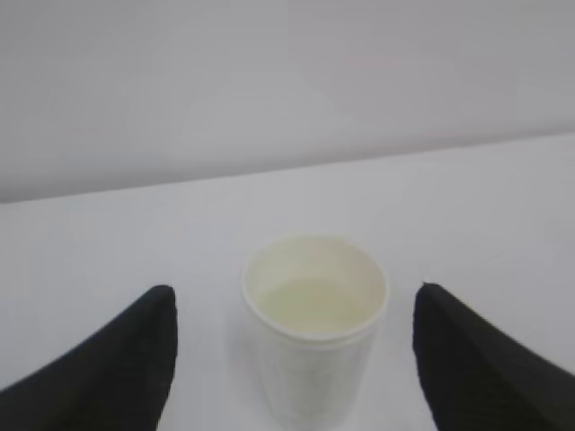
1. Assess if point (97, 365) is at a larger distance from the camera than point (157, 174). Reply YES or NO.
NO
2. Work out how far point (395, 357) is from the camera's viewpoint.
about 11.4 inches
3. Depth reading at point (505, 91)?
about 20.4 inches
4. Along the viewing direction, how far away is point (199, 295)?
about 13.4 inches
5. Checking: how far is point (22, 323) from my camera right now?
about 12.5 inches
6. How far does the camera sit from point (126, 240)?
about 15.8 inches
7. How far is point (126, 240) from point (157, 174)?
about 4.6 inches
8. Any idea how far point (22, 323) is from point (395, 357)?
about 10.3 inches
